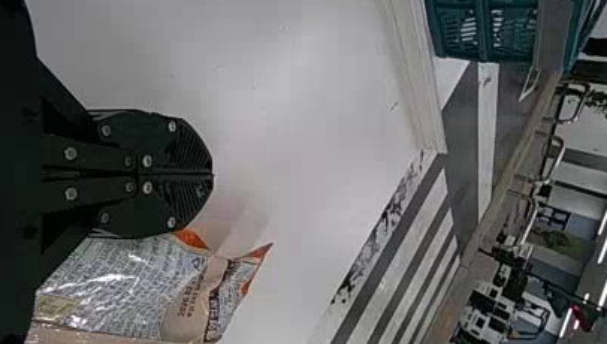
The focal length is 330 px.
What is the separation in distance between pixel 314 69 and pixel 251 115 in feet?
0.26

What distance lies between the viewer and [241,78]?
23.7cm

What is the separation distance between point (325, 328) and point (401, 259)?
1145 millimetres

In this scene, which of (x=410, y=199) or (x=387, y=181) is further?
(x=410, y=199)

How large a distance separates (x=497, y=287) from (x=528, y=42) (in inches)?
356.60

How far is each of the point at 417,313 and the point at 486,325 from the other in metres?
4.59

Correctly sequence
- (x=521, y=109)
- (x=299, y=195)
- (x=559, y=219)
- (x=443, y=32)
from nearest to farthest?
(x=299, y=195) < (x=443, y=32) < (x=521, y=109) < (x=559, y=219)

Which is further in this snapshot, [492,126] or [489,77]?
[492,126]

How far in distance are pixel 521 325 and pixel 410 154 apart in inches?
534.80

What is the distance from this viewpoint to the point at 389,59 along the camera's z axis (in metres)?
0.38

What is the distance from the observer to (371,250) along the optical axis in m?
2.48

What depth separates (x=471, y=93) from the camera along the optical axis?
10.128ft

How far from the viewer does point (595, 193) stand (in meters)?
11.55

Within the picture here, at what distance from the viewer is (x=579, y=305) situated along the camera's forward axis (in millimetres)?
4805

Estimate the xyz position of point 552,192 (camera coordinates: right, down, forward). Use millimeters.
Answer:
(9717, 787, 12290)

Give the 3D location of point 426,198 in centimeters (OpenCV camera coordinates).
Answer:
(118.0, 25.0, 307.0)

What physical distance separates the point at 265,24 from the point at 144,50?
0.299ft

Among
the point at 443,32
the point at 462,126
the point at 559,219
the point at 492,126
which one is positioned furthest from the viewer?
the point at 559,219

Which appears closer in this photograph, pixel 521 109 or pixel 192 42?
pixel 192 42

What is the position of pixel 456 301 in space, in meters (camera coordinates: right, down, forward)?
(3.045, 2.574, 6.330)

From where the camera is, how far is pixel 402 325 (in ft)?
13.20

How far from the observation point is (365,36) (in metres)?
0.33

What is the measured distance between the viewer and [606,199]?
1135.2 centimetres
